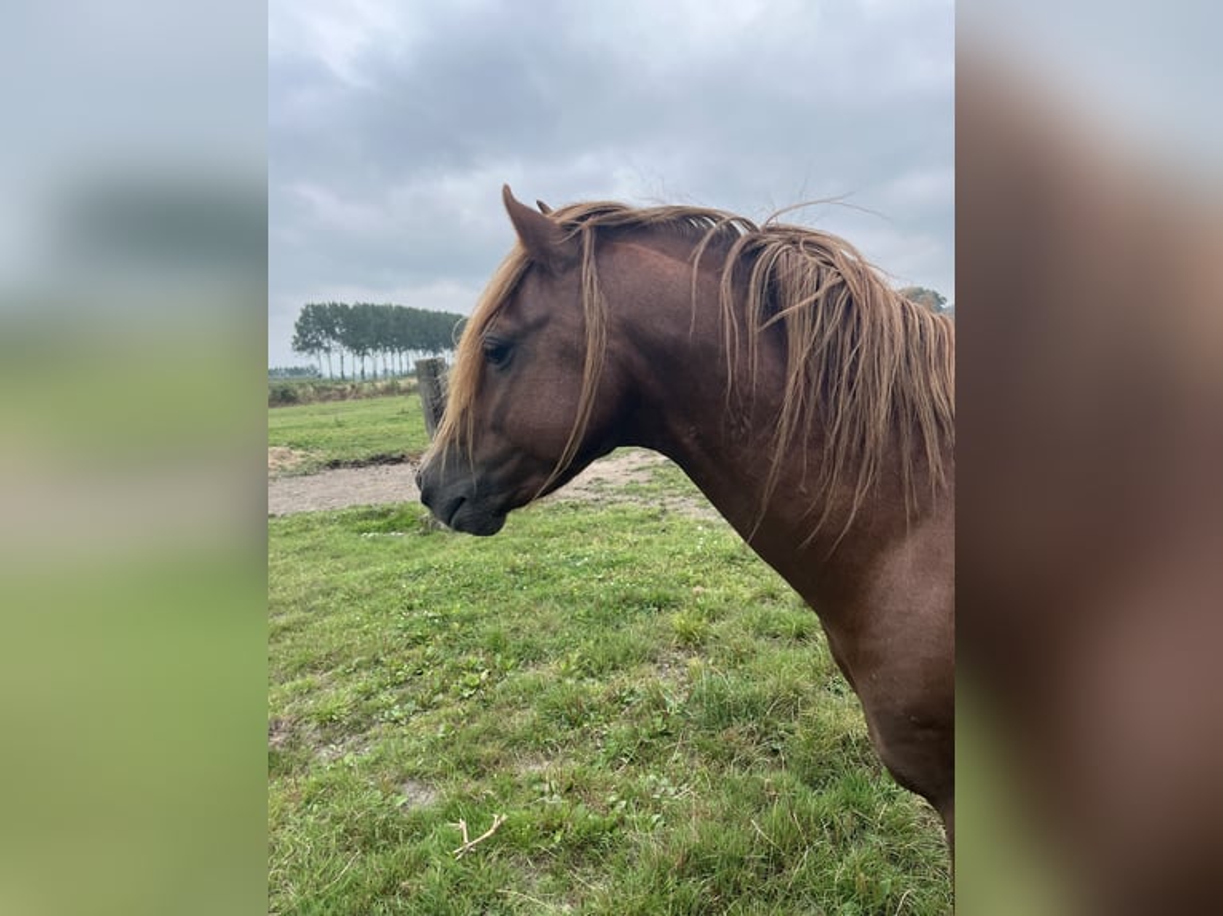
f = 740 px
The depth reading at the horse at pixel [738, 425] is 1.23 m.
